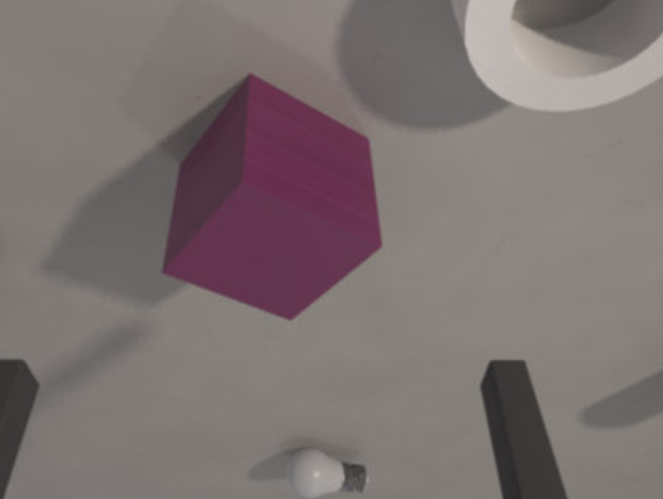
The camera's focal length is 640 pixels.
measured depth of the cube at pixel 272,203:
5.3 inches
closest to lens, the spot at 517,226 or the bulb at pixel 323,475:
The spot at 517,226
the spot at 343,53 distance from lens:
5.9 inches
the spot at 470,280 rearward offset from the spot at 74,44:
3.1 inches
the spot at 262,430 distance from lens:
12.2 inches
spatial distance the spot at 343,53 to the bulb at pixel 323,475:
8.9 inches
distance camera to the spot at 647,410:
12.1 inches
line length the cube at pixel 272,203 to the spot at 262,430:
7.9 inches
